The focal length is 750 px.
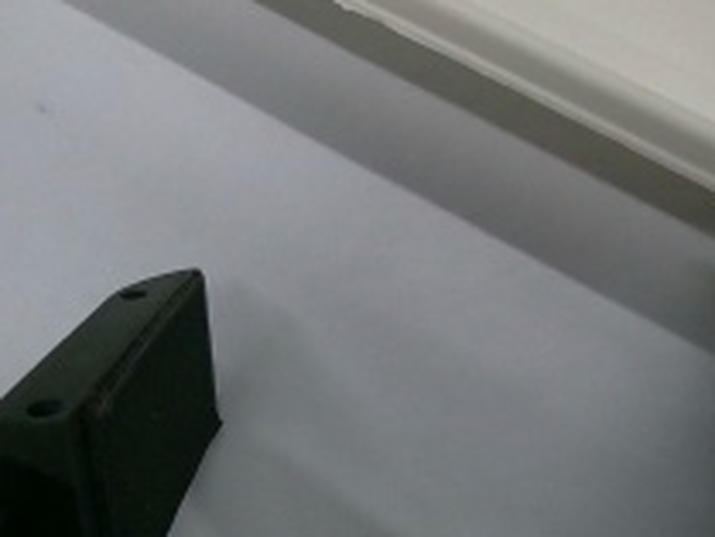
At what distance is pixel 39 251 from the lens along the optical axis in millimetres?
120

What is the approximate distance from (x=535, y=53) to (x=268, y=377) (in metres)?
0.066

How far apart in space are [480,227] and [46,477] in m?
0.073

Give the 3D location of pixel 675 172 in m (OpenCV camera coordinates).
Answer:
(0.051, -0.015, 0.115)

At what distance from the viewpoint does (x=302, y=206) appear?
0.389 ft

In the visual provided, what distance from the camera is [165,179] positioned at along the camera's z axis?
0.401 feet

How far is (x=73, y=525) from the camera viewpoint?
0.063 metres

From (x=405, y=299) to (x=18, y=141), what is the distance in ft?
0.228

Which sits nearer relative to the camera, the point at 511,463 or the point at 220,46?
the point at 511,463

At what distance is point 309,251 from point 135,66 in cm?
4.7

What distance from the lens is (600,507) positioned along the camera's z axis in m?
0.099

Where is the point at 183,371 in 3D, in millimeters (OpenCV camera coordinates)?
(-19, 11, 84)

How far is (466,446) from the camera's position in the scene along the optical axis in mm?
103

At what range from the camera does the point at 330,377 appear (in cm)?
10.8

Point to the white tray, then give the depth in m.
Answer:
[713, 35], 0.124 m

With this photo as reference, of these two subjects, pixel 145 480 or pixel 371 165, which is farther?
pixel 371 165

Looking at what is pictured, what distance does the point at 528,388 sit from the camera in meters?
0.105

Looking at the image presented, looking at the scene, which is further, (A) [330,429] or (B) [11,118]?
(B) [11,118]
